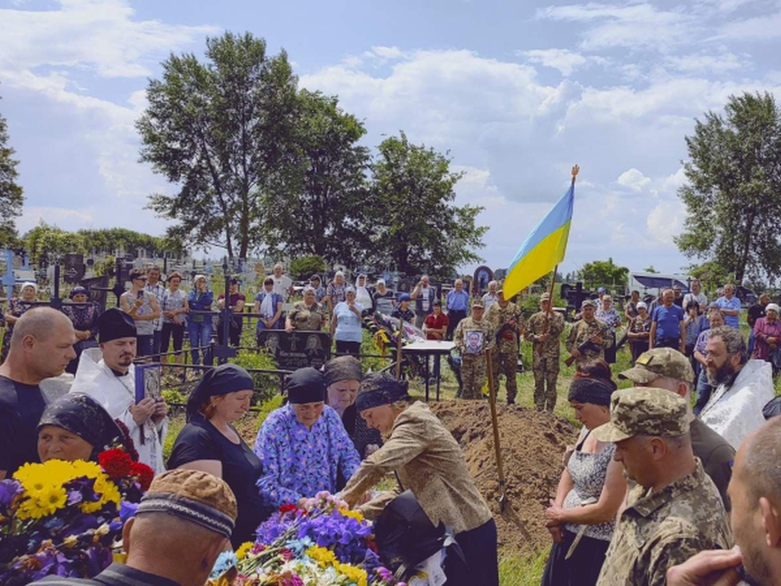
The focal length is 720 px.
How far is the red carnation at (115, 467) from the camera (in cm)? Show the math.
Opposite edges: (98, 462), (132, 462)
Actual span ≈ 12.8 cm
Apparent span = 132 − 98 = 34 px
Depth = focal length × actual span / apparent span = 720 × 12.8 / 34 = 271.1 cm
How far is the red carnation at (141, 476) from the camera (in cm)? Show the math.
Opposite edges: (133, 462), (148, 489)
Actual span ≈ 12.0 cm
Apparent span = √((148 − 133)² + (489 − 462)²) = 31 px
Depth = focal length × actual span / apparent span = 720 × 12.0 / 31 = 278.7 cm
